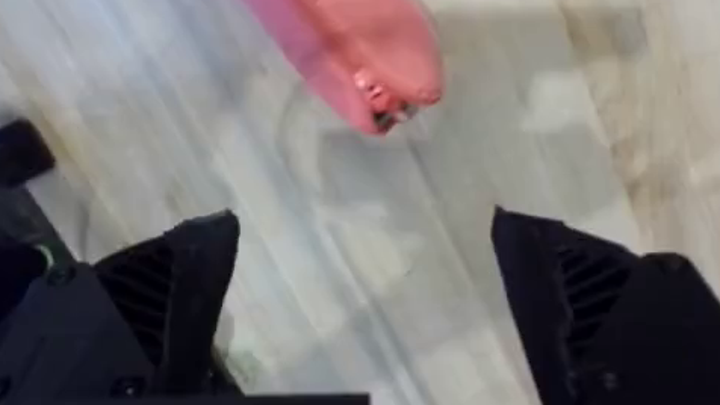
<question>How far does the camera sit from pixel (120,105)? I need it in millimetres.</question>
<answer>442</answer>
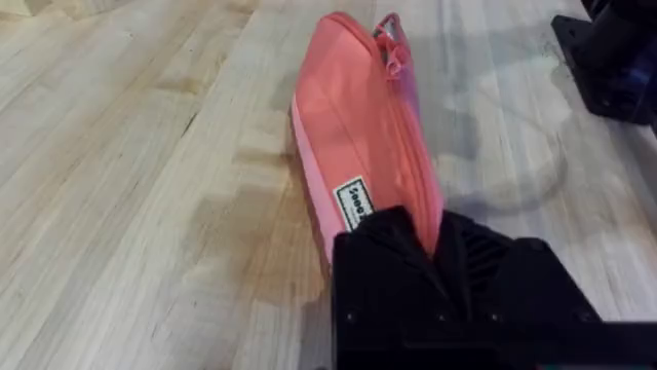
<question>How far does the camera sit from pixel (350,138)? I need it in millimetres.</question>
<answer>225</answer>
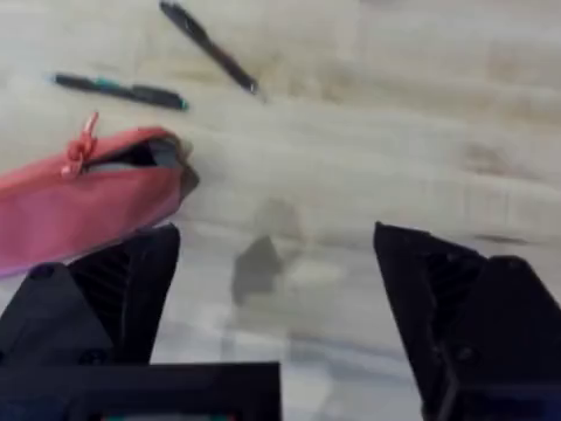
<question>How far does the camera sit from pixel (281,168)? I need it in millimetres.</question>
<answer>400</answer>
